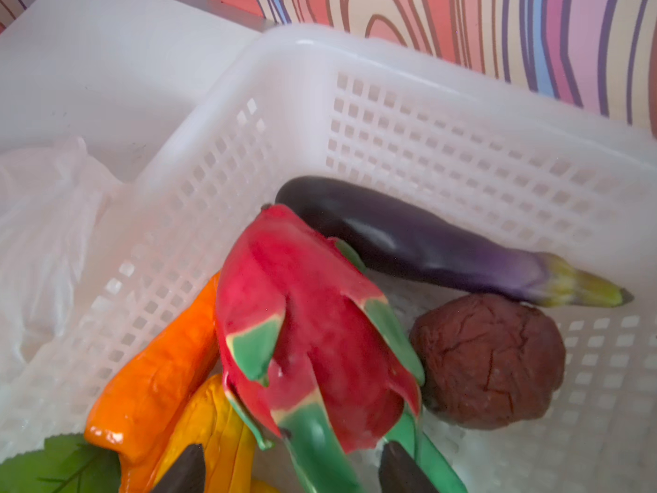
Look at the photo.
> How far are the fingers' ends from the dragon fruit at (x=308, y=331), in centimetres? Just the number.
5.0
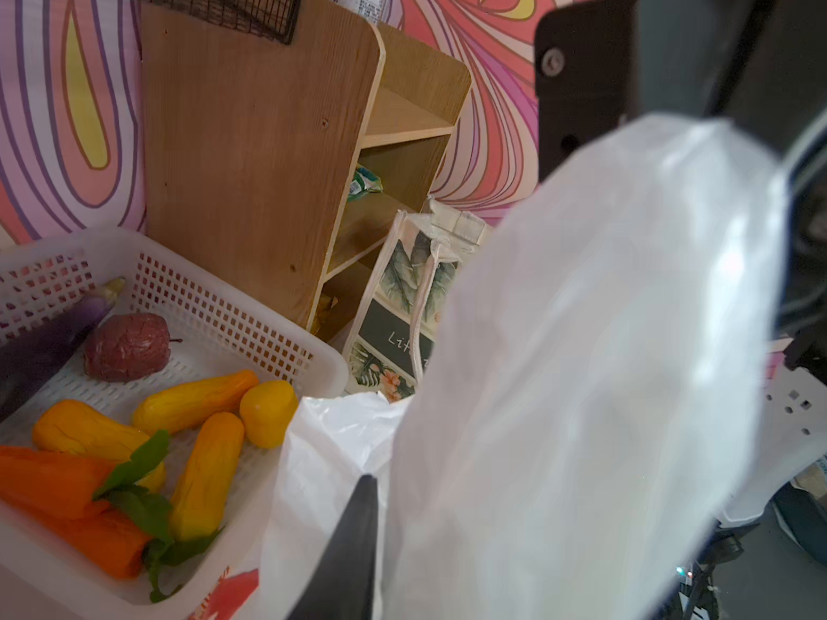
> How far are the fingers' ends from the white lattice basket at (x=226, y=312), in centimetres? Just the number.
40.9
